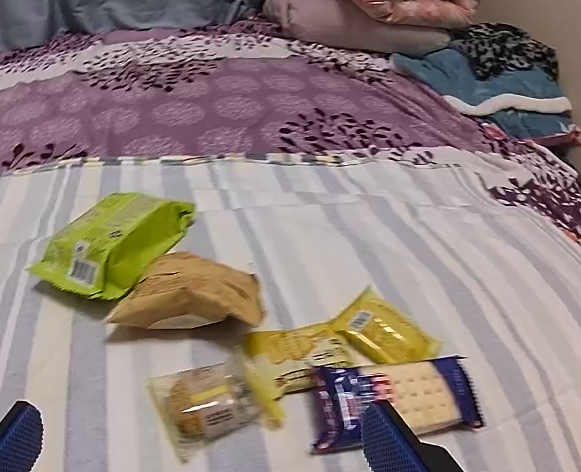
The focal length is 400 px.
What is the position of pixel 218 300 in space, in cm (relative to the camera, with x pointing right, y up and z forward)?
(-4.4, -3.9, 23.8)

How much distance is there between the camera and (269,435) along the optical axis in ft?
0.703

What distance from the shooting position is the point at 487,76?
102.9 cm

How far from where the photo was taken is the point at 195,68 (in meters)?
0.883

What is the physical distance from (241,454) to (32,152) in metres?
0.585

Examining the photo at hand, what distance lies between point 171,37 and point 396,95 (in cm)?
65.9

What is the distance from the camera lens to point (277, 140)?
2.195ft

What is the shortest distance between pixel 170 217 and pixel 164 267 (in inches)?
3.54

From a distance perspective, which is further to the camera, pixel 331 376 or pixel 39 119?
pixel 39 119

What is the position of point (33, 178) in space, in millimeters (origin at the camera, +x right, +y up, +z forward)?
(-357, 95, 482)

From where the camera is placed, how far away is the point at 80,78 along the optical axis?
78.5cm

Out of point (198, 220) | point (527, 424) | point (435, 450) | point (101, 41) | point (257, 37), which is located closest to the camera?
point (435, 450)

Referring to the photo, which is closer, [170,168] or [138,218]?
[138,218]

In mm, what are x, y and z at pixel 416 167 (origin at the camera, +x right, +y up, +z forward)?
(228, 125, 689)

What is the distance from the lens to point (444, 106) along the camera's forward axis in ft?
3.220

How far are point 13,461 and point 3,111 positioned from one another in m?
0.836

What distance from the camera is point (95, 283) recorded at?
0.264 meters

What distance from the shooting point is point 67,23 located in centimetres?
105.7

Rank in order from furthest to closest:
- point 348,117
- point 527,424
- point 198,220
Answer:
point 348,117, point 198,220, point 527,424

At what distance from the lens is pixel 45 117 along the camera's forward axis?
2.094 ft

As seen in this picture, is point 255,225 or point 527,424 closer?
point 527,424

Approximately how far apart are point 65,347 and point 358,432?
20.4 cm

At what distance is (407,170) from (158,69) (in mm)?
606
